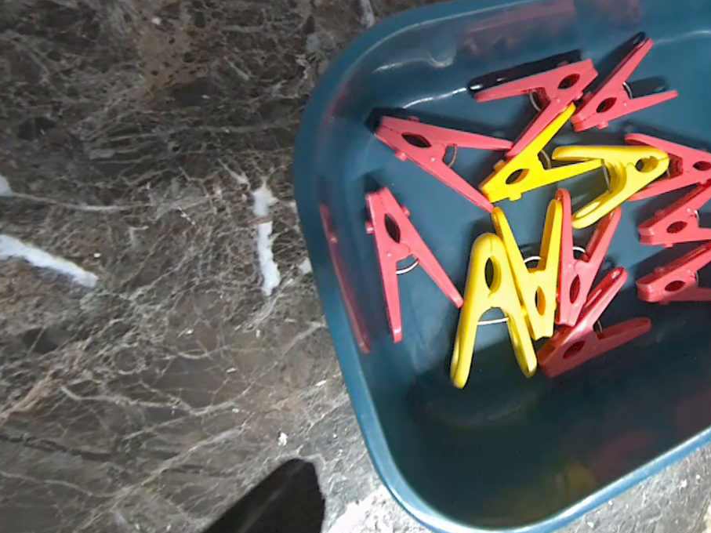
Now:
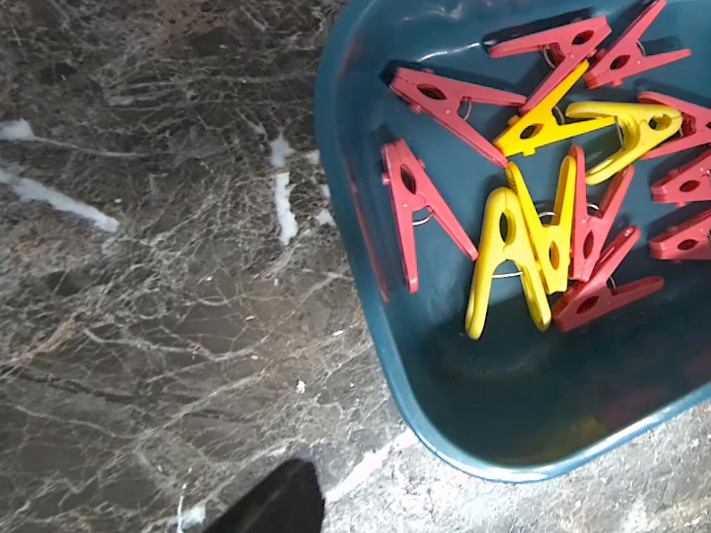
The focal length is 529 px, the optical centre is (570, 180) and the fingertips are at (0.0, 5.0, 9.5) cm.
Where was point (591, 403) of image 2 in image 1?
[578, 450]
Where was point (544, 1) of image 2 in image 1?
[531, 45]
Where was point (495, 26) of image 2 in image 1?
[481, 70]
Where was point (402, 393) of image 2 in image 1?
[379, 452]
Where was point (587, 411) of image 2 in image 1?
[573, 459]
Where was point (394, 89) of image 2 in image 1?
[379, 137]
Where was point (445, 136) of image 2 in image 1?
[429, 183]
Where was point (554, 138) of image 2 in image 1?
[540, 182]
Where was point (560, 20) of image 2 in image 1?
[546, 64]
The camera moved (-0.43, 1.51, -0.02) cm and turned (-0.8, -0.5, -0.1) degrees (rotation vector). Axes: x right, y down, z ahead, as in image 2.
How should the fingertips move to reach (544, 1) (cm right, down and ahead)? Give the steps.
Match in image 1: (531, 45)
Lens distortion: small
Corrected for the turn = (531, 45) rotated by (0.8, 0.5, 0.1) degrees = (536, 37)
Shift in y = 37 − 1 = 36 px
Pixels from centre = 37 − 180 = -143 px
Depth = (focal length × move down − pixels from centre × move ahead) ÷ shift = (529 × 1.51 − (-143) × (-0.02)) ÷ 36 = (798.79 − 2.86) ÷ 36 = 795.93 ÷ 36 = 22.1 cm
Right of the camera ≈ -1.1 cm
Down from the camera ≈ -7.0 cm
Offset = (right, down, depth) − fingertips = (-1.1, -7.0, 22.1) − (0.0, 5.0, 9.5) = (-1.1, -12.0, 12.6) cm
Is that point where the fingertips would close? no
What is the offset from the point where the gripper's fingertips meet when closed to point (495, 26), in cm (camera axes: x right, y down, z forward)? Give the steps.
Match in image 1: (481, 70)
Lens distortion: small
Corrected for the turn = (481, 70) rotated by (0.8, 0.5, 0.1) degrees = (486, 62)
Shift in y = 62 − 26 = 36 px
Pixels from centre = 62 − 180 = -118 px
Depth = (focal length × move down − pixels from centre × move ahead) ÷ shift = (529 × 1.51 − (-118) × (-0.02)) ÷ 36 = (798.79 − 2.36) ÷ 36 = 796.43 ÷ 36 = 22.1 cm
Right of the camera ≈ -3.1 cm
Down from the camera ≈ -6.0 cm
Offset = (right, down, depth) − fingertips = (-3.1, -6.0, 22.1) − (0.0, 5.0, 9.5) = (-3.1, -11.0, 12.6) cm
Is that point where the fingertips would close? no
